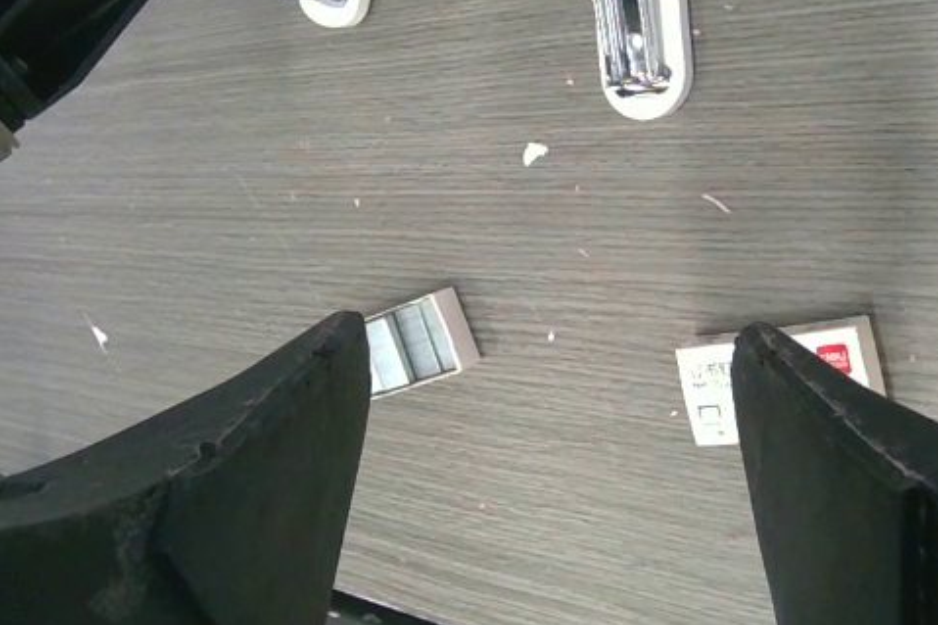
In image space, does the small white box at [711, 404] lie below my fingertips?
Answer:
Yes.
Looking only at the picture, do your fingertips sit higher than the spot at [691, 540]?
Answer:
Yes.
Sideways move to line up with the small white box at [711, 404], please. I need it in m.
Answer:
Right by 0.046m.
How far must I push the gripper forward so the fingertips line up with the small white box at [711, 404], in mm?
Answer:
Around 40mm.
